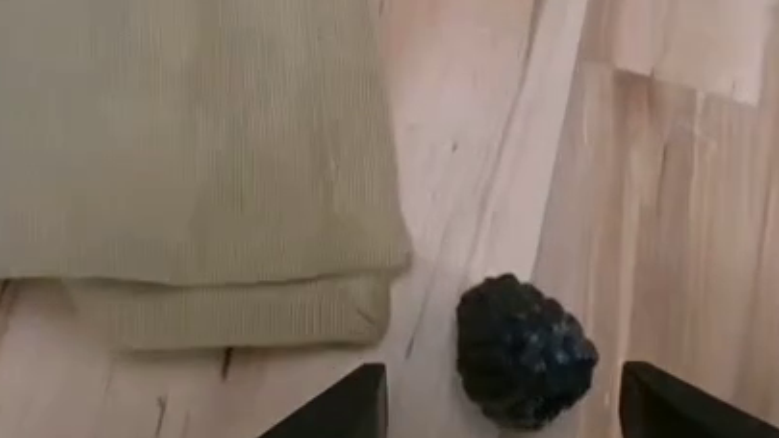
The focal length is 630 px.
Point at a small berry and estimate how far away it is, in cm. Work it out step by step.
Location: (527, 352)
Edges: (460, 297), (570, 407)
Size in the image = √((570 - 460)² + (407 - 297)²) = 156 px
Actual size ≈ 2.7 cm
Depth = focal length × actual size / size in the image = 630 × 2.7 / 156 = 10.9 cm
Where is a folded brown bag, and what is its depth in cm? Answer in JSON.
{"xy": [116, 110], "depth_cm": 11.8}
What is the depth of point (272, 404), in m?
0.112
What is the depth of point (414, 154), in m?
0.130
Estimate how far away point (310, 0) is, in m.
0.133
